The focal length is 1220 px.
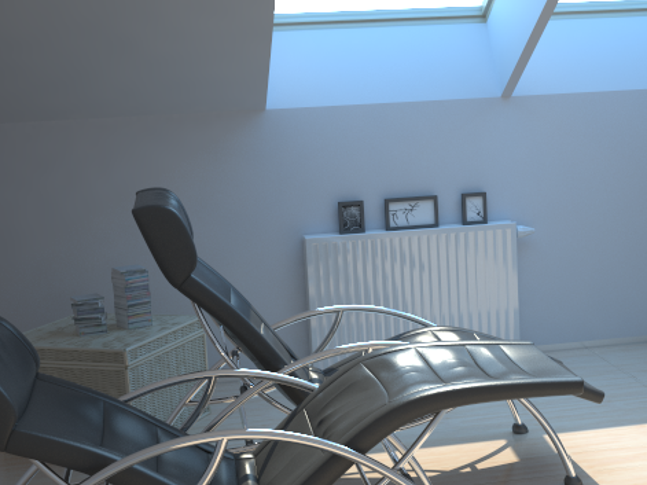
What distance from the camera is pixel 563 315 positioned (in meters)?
7.07

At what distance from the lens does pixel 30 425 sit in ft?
12.1

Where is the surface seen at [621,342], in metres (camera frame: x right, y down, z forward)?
(1.78, 0.60, 7.15)

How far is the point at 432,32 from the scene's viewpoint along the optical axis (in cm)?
698

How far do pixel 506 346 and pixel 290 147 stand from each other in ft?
8.83

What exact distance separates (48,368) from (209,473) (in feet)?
7.50

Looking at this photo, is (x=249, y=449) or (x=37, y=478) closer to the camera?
(x=249, y=449)

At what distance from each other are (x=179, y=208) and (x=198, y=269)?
1.04 ft

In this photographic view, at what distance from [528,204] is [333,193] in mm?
1134

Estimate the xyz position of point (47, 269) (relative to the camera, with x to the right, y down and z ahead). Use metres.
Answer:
(-1.47, 0.15, 6.67)

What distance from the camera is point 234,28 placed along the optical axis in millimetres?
5847

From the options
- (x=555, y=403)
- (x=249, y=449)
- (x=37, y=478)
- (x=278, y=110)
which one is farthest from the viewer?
(x=278, y=110)

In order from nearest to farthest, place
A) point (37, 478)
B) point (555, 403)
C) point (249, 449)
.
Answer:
1. point (249, 449)
2. point (37, 478)
3. point (555, 403)

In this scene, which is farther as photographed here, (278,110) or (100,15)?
(278,110)

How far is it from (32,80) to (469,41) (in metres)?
2.44

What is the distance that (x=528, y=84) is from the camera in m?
6.90

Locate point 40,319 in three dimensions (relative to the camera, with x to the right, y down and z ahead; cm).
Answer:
(-152, 42, 670)

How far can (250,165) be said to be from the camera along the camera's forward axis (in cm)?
673

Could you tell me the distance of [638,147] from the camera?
23.0 ft

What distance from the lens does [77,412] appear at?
4068mm

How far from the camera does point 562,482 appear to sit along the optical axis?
4.89 metres

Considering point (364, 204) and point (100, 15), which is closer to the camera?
point (100, 15)

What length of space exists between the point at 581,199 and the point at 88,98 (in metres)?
2.81
